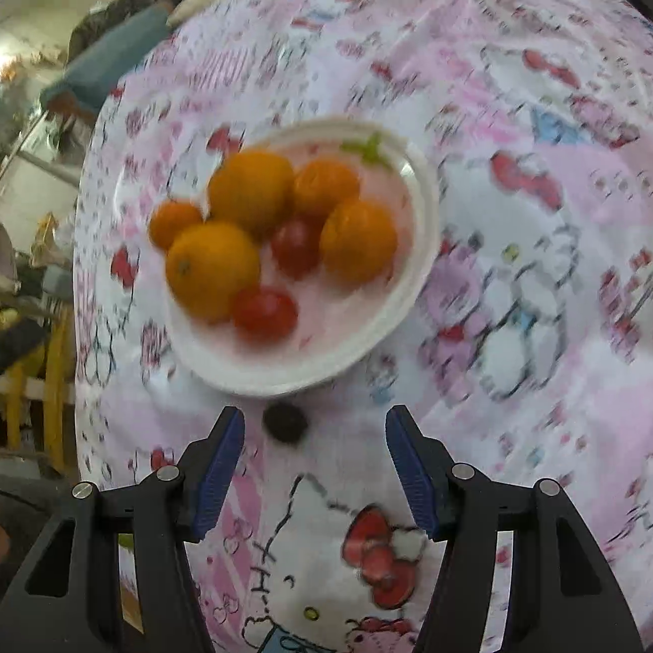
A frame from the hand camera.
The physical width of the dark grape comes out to twenty-six millimetres.
